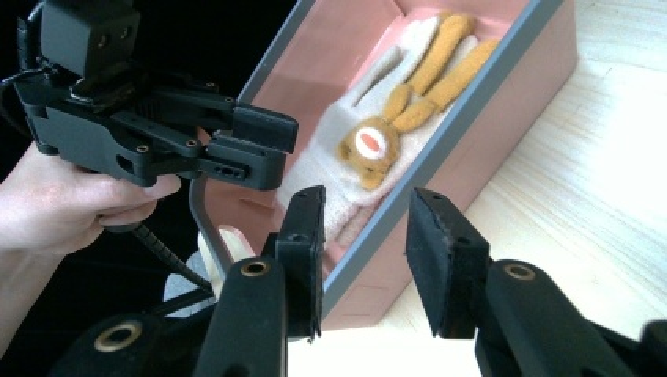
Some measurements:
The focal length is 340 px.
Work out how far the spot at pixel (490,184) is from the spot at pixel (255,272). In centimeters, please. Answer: 19.6 centimeters
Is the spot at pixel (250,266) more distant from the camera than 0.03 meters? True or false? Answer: True
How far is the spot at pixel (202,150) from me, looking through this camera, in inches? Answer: 6.9 inches
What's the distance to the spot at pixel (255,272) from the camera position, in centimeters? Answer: 7.0 centimeters
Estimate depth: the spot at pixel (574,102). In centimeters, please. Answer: 20.7 centimeters
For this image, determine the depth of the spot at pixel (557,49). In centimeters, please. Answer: 18.3 centimeters
